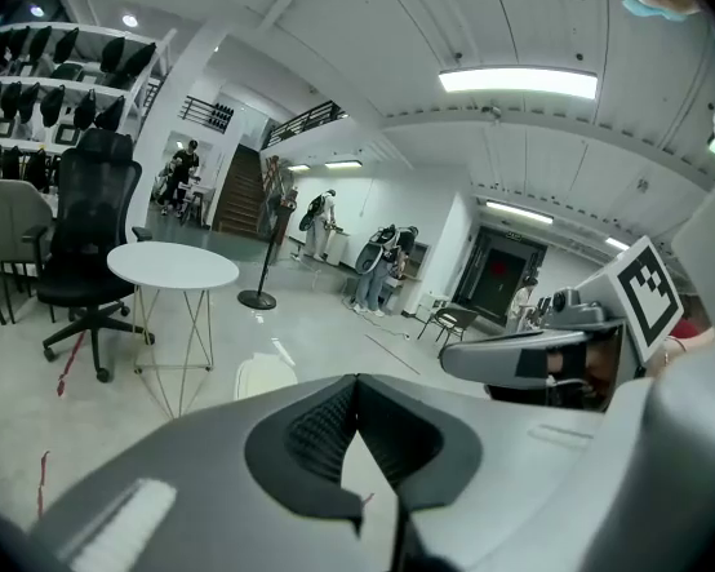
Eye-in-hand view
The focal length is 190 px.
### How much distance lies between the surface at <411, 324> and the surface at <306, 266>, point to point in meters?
about 1.90 m

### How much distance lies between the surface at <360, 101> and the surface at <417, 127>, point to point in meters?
about 0.84 m

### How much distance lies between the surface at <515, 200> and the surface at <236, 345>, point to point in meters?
about 4.46 m

